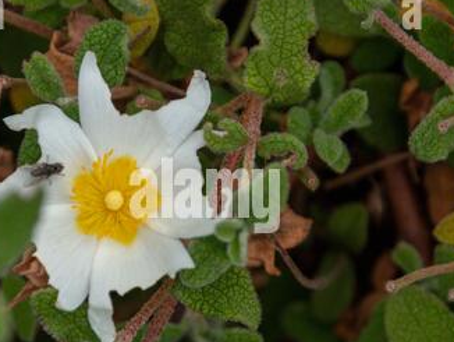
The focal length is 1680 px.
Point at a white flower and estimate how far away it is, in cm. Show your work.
Location: (102, 194)
Edge pixels: (94, 55), (99, 337)
Size in pixels = √((99 - 94)² + (337 - 55)²) = 282 px
Physical size ≈ 4.5 cm
Distance = focal length × physical size / size in pixels = 1680 × 4.5 / 282 = 26.8 cm
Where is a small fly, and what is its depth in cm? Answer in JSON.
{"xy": [45, 171], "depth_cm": 26.9}
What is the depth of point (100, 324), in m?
0.267
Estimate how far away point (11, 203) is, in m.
0.215
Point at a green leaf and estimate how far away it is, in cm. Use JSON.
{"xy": [428, 339], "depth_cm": 29.8}
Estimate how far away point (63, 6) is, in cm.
29.3
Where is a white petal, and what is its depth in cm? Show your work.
Location: (64, 254)
Edge pixels: (53, 205), (77, 306)
Size in pixels = √((77 - 53)² + (306 - 205)²) = 104 px
Physical size ≈ 1.6 cm
Distance = focal length × physical size / size in pixels = 1680 × 1.6 / 104 = 25.8 cm
